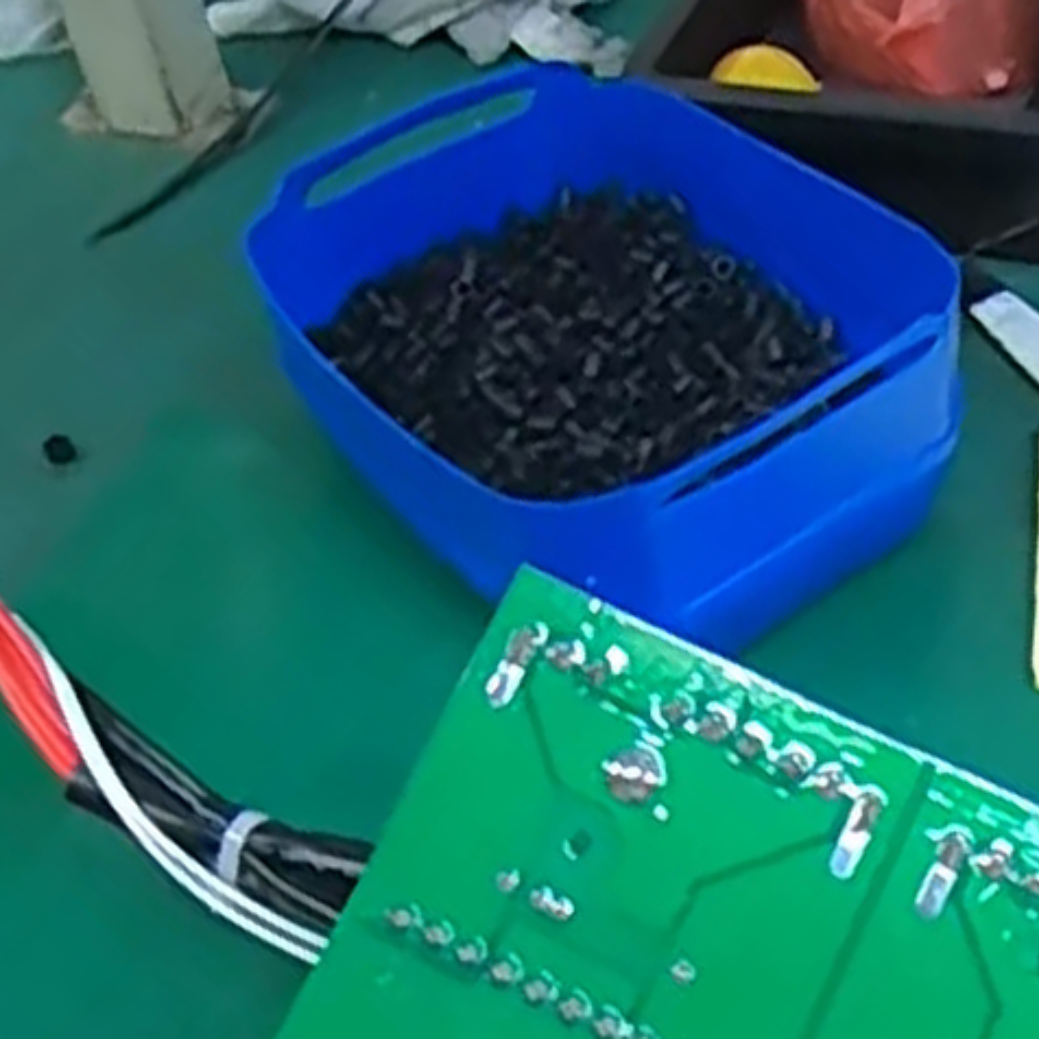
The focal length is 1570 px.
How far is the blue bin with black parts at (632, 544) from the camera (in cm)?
46.6
